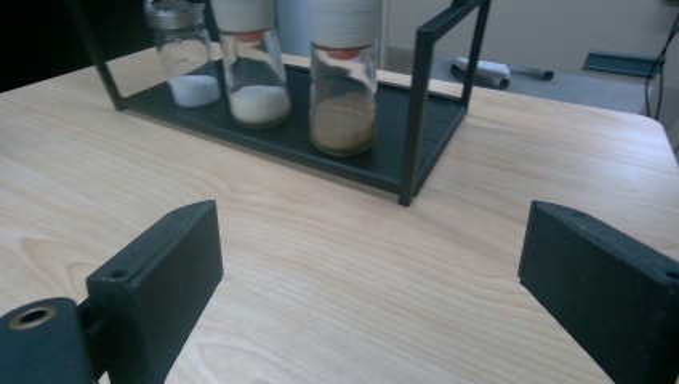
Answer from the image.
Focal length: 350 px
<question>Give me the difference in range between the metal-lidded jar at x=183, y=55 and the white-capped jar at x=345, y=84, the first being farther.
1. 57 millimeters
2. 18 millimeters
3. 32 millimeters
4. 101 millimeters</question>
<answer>4. 101 millimeters</answer>
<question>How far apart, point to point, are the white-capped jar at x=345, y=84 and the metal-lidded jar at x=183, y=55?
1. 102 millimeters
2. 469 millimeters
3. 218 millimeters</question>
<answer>3. 218 millimeters</answer>
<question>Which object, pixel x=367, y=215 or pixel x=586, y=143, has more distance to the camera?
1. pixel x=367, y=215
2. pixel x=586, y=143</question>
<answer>2. pixel x=586, y=143</answer>
